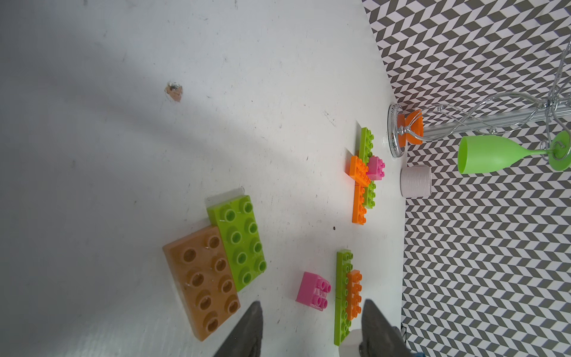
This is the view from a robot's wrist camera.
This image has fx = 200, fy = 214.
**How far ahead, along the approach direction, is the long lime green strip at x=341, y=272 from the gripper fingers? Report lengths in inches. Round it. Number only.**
6

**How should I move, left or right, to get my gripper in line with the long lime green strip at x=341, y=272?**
right

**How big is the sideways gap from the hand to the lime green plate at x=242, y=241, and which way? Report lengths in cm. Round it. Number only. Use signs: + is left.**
5

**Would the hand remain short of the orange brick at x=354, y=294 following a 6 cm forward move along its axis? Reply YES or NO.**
YES

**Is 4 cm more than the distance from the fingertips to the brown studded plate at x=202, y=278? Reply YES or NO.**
NO

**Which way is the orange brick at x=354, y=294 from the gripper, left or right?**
right

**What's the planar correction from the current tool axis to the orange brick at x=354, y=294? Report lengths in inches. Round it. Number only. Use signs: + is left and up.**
(-3, -7)

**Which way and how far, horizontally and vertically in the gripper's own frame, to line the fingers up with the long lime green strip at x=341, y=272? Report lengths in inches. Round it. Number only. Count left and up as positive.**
(-2, -6)

